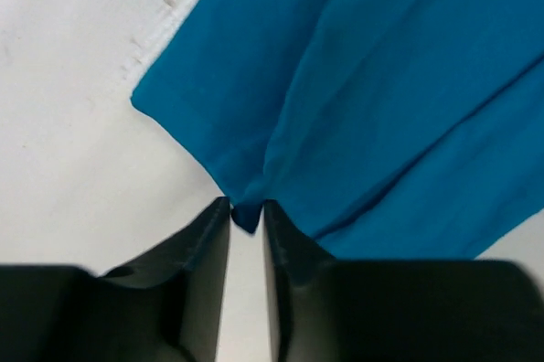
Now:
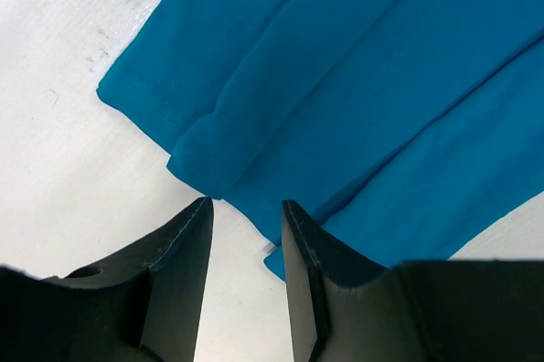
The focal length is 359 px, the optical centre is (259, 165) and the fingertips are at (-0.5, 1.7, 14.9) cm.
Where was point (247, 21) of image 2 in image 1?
[275, 26]
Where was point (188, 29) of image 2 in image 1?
[218, 36]
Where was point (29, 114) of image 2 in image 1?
[67, 122]
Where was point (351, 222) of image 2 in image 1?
[379, 222]
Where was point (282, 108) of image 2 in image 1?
[312, 111]
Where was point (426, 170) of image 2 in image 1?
[454, 170]
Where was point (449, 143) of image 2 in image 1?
[477, 144]
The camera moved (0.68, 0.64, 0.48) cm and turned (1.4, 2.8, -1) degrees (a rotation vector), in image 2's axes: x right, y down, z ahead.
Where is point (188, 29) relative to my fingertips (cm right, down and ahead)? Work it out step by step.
In image 1: (218, 36)
Lens distortion: small
Corrected for the turn = (218, 36) rotated by (-1.4, -2.8, 1) degrees = (203, 44)
Parallax in x = 203 − 188 = 15 px
Pixels from centre = 203 − 259 = -56 px
Depth = (focal length × move right − pixels from centre × move ahead) ÷ parallax = (359 × 0.68 − (-56) × 0.48) ÷ 15 = (244.12 − (-26.88)) ÷ 15 = 271 ÷ 15 = 18.1 cm
Right of the camera = (x − centre x) × depth ÷ focal length = (188 − 259) × 18.1 ÷ 359 = -3.6 cm
Down from the camera = (y − centre y) × depth ÷ focal length = (29 − 165) × 18.1 ÷ 359 = -6.9 cm
From the fingertips = (right, down, depth) − fingertips = (-3.6, -6.9, 18.1) − (-0.5, 1.7, 14.9) = (-3.1, -8.6, 3.2) cm
Between the fingers? no
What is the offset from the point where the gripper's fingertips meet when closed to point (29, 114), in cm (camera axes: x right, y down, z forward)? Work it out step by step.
In image 1: (67, 122)
Lens distortion: small
Corrected for the turn = (67, 122) rotated by (-1.4, -2.8, 1) degrees = (45, 126)
Parallax in x = 45 − 29 = 16 px
Pixels from centre = 45 − 259 = -214 px
Depth = (focal length × move right − pixels from centre × move ahead) ÷ parallax = (359 × 0.68 − (-214) × 0.48) ÷ 16 = (244.12 − (-102.72)) ÷ 16 = 346.84 ÷ 16 = 21.7 cm
Right of the camera ≈ -14.1 cm
Down from the camera ≈ -3.1 cm
From the fingertips = (right, down, depth) − fingertips = (-14.1, -3.1, 21.7) − (-0.5, 1.7, 14.9) = (-13.6, -4.8, 6.8) cm
Between the fingers? no
